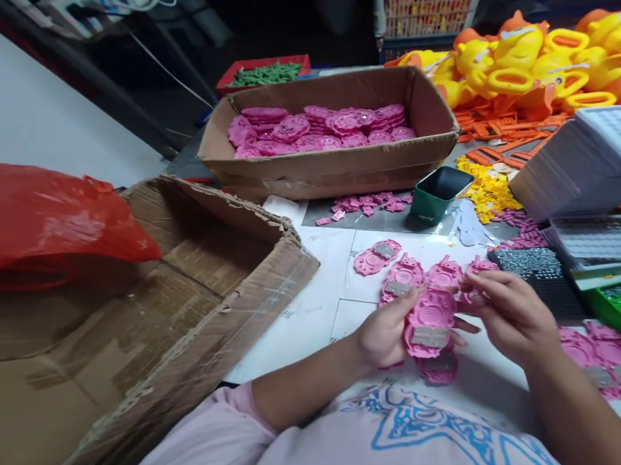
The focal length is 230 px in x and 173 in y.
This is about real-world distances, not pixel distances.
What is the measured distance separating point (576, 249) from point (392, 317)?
1.075 ft

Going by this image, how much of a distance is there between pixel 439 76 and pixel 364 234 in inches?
24.92

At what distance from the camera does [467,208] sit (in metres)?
0.39

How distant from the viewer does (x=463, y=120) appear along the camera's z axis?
1.610 ft

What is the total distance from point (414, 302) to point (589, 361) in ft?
0.86

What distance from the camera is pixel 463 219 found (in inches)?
14.89

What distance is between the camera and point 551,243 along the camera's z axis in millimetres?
303

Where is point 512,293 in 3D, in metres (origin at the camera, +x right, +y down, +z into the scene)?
(0.180, 0.072, 0.172)

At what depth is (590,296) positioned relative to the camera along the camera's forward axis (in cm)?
24.6

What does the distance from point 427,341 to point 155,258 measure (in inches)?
15.90

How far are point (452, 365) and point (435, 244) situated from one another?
0.23m

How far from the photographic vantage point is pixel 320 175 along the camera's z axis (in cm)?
40.3

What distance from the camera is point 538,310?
164 millimetres

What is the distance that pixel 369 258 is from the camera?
0.38 metres

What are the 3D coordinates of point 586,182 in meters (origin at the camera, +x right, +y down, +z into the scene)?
(0.364, -0.088, 0.244)

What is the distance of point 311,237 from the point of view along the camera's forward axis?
447mm

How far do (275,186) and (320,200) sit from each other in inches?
4.06

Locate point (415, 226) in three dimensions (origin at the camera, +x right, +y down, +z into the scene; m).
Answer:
(0.196, -0.014, 0.397)
